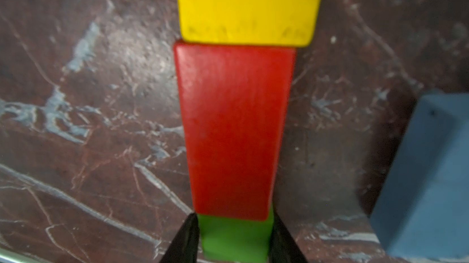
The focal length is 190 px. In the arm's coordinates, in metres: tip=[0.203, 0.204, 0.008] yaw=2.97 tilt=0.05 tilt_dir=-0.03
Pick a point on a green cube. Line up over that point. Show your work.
Green cube: at (235, 241)
Going straight down, the gripper lands at: (232, 222)
Error right in the image ≈ 0.001 m
Error up in the image ≈ 0.003 m
Image right, in the arm's axes = (cos(yaw), sin(yaw)) = (cos(2.97), sin(2.97)) = (-0.985, 0.171)
Image up, in the arm's axes = (-sin(yaw), cos(yaw)) = (-0.171, -0.985)
Move = error right * image right + error up * image up = 0.001 * (-0.985, 0.171) + 0.003 * (-0.171, -0.985) = (-0.001, -0.003) m
New position = tip + move = (0.203, 0.204) + (-0.001, -0.003) = (0.202, 0.201) m
Distance to move = sqrt((-0.001)^2 + (-0.003)^2) = 0.003 m
Already lined up (within 0.02 m)? 0.003 < 0.02, so yes
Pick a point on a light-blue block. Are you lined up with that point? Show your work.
Light-blue block: at (445, 176)
Going straight down, the gripper lands at: (232, 222)
Error right in the image ≈ 0.064 m
Error up in the image ≈ 0.048 m
Image right, in the arm's axes = (cos(yaw), sin(yaw)) = (cos(2.97), sin(2.97)) = (-0.985, 0.171)
Image up, in the arm's axes = (-sin(yaw), cos(yaw)) = (-0.171, -0.985)
Move = error right * image right + error up * image up = 0.064 * (-0.985, 0.171) + 0.048 * (-0.171, -0.985) = (-0.071, -0.036) m
New position = tip + move = (0.203, 0.204) + (-0.071, -0.036) = (0.132, 0.168) m
Distance to move = sqrt((-0.071)^2 + (-0.036)^2) = 0.080 m
Lined up (within 0.02 m)? 0.080 >= 0.02, so no
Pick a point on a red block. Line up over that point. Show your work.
Red block: at (232, 129)
Going straight down, the gripper lands at: (232, 222)
Error right in the image ≈ 0.000 m
Error up in the image ≈ 0.060 m
Image right, in the arm's axes = (cos(yaw), sin(yaw)) = (cos(2.97), sin(2.97)) = (-0.985, 0.171)
Image up, in the arm's axes = (-sin(yaw), cos(yaw)) = (-0.171, -0.985)
Move = error right * image right + error up * image up = 0.000 * (-0.985, 0.171) + 0.060 * (-0.171, -0.985) = (-0.010, -0.059) m
New position = tip + move = (0.203, 0.204) + (-0.010, -0.059) = (0.193, 0.145) m
Distance to move = sqrt((-0.010)^2 + (-0.059)^2) = 0.060 m
Already lined up (within 0.02 m)? 0.060 >= 0.02, so no
